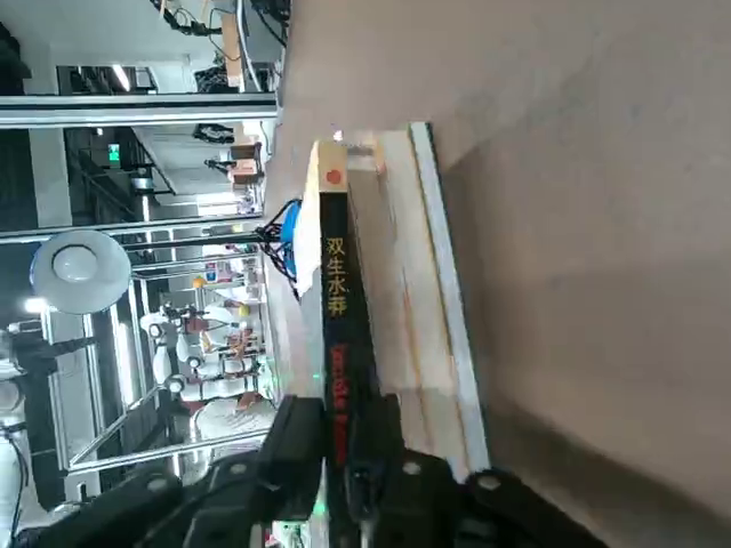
> Tell me how far into the scene the spot at pixel <191, 296> sits, measured from the camera. (Unit: mm)
4545 millimetres
> What is the distance between the pages at <395, 308> and the spot at pixel <25, 117>, measured point to point (mm)?
830 millimetres
> Compute the depth of the pages at <395, 308> in camera coordinates. (Unit: mm)
195 millimetres
> What depth would a depth sensor at the camera report for the spot at pixel <636, 161> (mm)?
108 millimetres
> How far apart, point to point, are the spot at pixel <636, 161> and the spot at pixel <706, 184> (mm)?
19 millimetres
> Next, the distance between the spot at pixel <6, 258> and the spot at pixel <99, 394>. (Unit: mm)
1351 millimetres
> How far is the spot at pixel <99, 394> from where the picture was taken (mm)?
3553 millimetres
> Is the spot at pixel <25, 117> less than 320 millimetres away from where the picture was taken? Answer yes or no.
no
